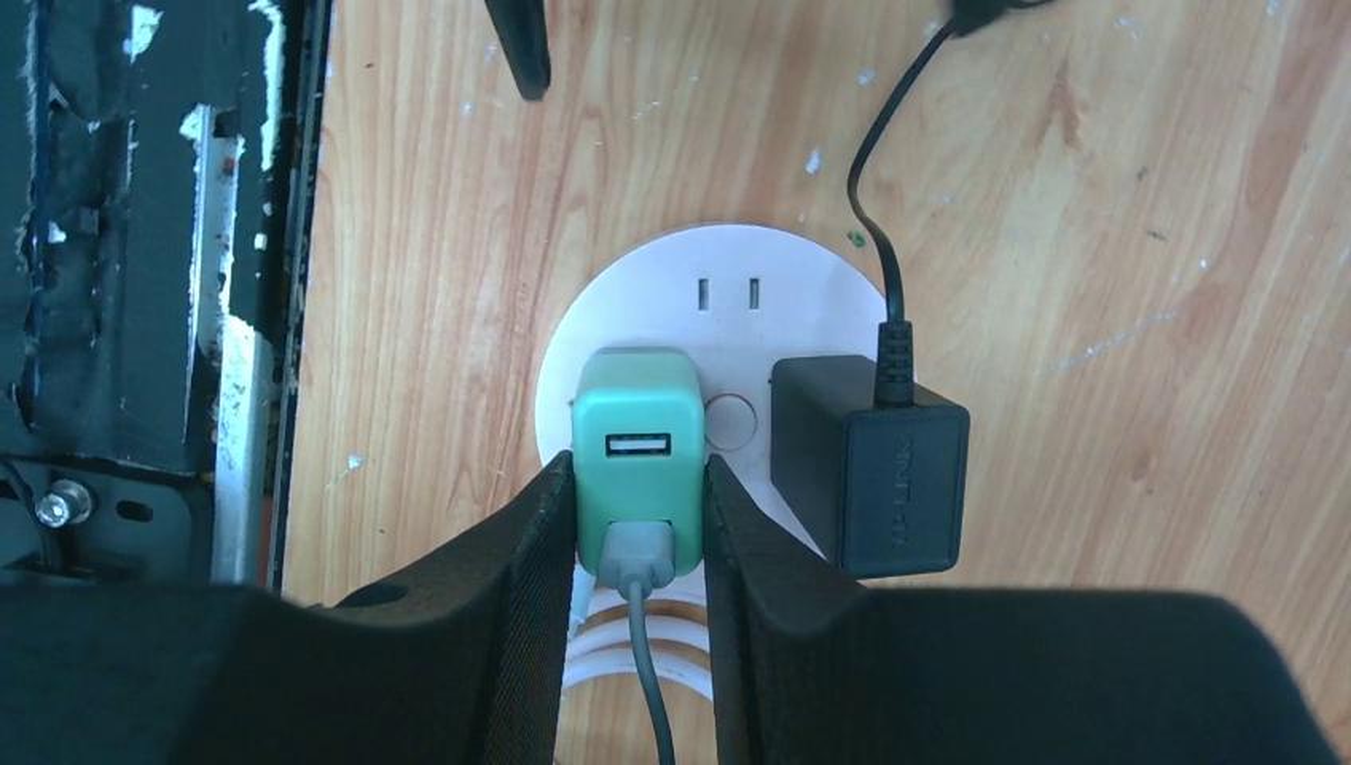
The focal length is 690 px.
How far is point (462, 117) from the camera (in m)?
0.190
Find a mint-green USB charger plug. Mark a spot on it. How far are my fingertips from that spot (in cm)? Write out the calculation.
Where the fingertips would meet: pixel (641, 468), depth ≈ 14.9 cm
Mint-green USB charger plug: pixel (639, 453), depth ≈ 13.1 cm
Ahead = object depth − fingertip depth = 13.1 − 14.9 = -1.8 cm
Right of the fingertips ≈ 0.0 cm
Down from the fingertips ≈ -0.5 cm
Distance = √(ahead² + right² + down²) = √((-1.8)² + 0.0² + (-0.5)²) = 1.9 cm
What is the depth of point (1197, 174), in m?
0.194
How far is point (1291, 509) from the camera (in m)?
0.216
